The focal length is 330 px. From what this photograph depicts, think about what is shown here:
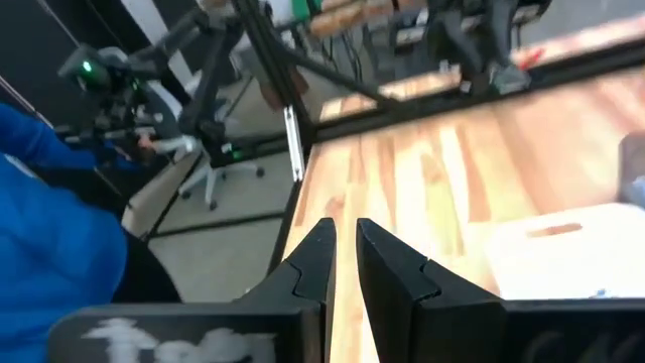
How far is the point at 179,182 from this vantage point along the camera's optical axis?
2.817m

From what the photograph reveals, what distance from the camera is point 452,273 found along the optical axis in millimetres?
70

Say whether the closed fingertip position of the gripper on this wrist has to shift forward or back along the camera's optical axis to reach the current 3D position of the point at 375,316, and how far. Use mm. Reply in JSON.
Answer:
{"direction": "back", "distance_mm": 22}

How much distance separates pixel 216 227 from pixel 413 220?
6.049 ft

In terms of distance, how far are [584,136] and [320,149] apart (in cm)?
46.5

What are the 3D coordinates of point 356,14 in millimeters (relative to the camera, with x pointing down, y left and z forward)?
(-760, -161, 1501)

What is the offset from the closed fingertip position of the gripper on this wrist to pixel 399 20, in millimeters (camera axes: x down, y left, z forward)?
(-208, -83, 279)

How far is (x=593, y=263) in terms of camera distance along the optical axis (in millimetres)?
342

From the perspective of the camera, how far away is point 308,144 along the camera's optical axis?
0.750 meters

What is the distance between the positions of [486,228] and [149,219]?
2.630m

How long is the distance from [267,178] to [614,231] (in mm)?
2104

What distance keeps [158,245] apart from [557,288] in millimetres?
2356

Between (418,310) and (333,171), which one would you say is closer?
(418,310)

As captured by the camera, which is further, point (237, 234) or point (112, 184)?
point (112, 184)

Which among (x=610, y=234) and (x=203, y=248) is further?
(x=203, y=248)

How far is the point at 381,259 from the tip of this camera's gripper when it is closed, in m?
0.030

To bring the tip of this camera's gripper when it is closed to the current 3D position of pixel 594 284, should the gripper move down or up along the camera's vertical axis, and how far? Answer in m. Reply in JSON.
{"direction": "down", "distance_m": 0.087}

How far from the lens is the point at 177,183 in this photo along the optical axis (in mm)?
2809

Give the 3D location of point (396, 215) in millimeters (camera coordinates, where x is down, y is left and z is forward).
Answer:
(54, -117, 511)

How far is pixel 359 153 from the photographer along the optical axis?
66.6 centimetres

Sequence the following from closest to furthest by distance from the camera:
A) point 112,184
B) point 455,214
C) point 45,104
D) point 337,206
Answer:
point 455,214, point 337,206, point 45,104, point 112,184

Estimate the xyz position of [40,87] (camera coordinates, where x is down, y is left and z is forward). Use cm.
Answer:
(-63.8, 192.1, 222.9)

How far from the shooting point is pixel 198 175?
252.1 cm

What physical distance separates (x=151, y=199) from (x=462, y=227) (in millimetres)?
2839

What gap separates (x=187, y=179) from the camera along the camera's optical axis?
2.717m

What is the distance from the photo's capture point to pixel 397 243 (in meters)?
0.087

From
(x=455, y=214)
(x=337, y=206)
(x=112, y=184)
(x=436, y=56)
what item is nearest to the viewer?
(x=436, y=56)
